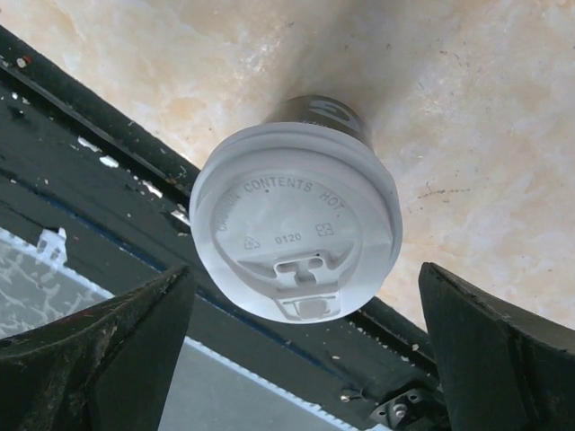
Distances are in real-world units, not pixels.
Query: distance from pixel (177, 403) to pixel (454, 261)?
Result: It comes to 0.325 m.
Query: distance from pixel (88, 392) to pixel (432, 68)?
Result: It comes to 0.204 m.
Query: distance from pixel (551, 229) to pixel (283, 245)?
Result: It comes to 0.198 m.
Query: Is the distance from the camera to pixel (429, 31) smaller than the distance from the camera to pixel (454, 261)?
Result: yes
